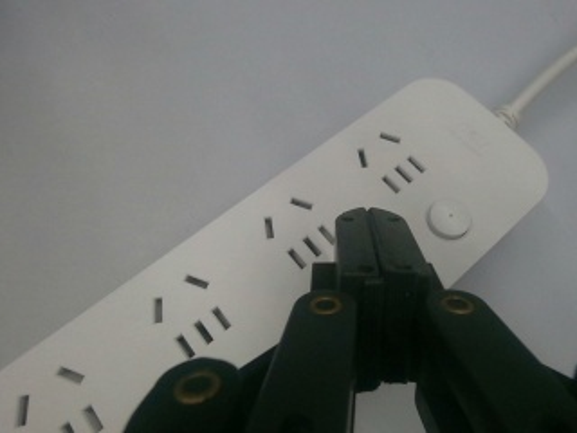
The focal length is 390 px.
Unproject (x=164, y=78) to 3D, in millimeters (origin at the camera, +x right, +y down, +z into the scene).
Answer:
(-60, -68, 199)

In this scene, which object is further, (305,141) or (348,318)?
(305,141)

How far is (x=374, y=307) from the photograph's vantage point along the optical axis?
7.2 cm

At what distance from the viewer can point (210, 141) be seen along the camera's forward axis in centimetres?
18.3

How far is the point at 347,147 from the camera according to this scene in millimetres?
142

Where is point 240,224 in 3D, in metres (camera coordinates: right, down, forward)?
(-0.015, 0.003, 0.133)

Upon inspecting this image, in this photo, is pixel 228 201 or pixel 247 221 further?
pixel 228 201

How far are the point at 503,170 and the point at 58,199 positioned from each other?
0.180m

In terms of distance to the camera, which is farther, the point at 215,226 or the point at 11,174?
the point at 11,174

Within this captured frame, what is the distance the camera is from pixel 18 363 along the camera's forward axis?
0.392 ft

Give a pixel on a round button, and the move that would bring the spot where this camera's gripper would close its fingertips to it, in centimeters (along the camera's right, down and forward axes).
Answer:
(449, 219), offset (3.5, -0.6, 1.6)

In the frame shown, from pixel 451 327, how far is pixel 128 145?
0.542ft

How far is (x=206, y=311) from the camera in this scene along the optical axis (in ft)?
0.401

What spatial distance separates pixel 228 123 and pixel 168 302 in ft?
0.309

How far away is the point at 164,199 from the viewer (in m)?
0.173

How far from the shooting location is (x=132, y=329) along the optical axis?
12.2 centimetres

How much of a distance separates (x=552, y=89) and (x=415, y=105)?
0.094 m

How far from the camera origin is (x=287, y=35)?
20.7 cm
